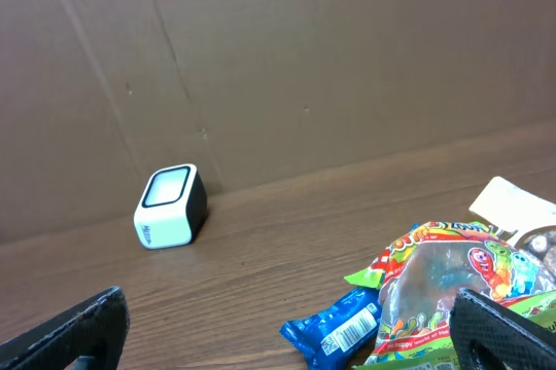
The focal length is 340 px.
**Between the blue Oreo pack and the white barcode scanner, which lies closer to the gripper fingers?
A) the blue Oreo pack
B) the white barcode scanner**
A) the blue Oreo pack

